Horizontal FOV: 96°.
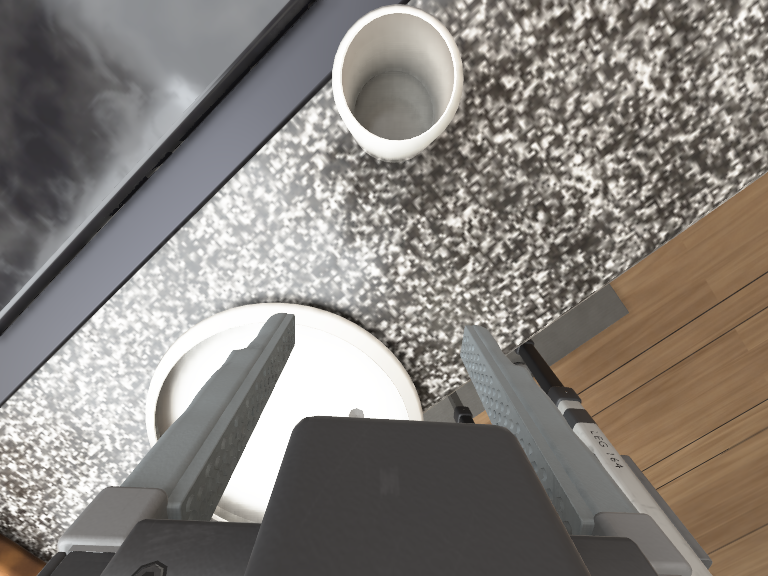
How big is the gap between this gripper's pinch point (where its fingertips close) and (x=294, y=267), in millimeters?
157

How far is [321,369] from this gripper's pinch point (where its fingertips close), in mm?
175

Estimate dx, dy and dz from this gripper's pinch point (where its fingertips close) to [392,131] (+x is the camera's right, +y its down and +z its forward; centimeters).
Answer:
(0.9, -14.3, 9.9)

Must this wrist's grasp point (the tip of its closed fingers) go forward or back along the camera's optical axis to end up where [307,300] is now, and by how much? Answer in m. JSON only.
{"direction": "forward", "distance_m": 0.140}

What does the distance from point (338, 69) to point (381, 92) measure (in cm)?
9.6

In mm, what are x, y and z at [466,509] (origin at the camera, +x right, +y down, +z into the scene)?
(9, 23, 36)

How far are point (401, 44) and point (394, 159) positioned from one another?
66mm

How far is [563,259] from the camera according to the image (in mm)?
296

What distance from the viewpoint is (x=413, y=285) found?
30.3cm

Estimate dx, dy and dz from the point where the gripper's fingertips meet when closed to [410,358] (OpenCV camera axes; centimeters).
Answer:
(2.7, 4.3, 15.6)

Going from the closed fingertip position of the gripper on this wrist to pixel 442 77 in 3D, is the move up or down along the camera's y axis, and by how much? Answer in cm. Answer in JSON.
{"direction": "up", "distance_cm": 15.3}

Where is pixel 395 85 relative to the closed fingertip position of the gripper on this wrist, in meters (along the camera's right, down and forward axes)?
(0.011, -0.174, 0.090)

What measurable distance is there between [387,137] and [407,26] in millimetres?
85

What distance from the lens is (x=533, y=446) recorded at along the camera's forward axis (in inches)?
3.67

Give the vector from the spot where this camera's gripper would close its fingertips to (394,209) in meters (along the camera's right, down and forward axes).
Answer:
(0.011, -0.088, 0.118)

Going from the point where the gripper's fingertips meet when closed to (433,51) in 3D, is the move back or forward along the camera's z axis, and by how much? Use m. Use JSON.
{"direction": "forward", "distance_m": 0.033}

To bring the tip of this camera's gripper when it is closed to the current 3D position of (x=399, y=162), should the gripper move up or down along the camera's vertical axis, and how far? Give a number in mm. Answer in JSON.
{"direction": "up", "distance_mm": 123}

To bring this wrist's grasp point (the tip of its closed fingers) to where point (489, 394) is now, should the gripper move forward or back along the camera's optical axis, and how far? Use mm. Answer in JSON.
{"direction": "back", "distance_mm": 39}

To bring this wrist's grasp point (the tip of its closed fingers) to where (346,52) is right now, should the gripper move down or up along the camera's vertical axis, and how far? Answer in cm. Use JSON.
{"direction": "up", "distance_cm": 14.8}

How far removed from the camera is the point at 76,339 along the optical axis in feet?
1.046
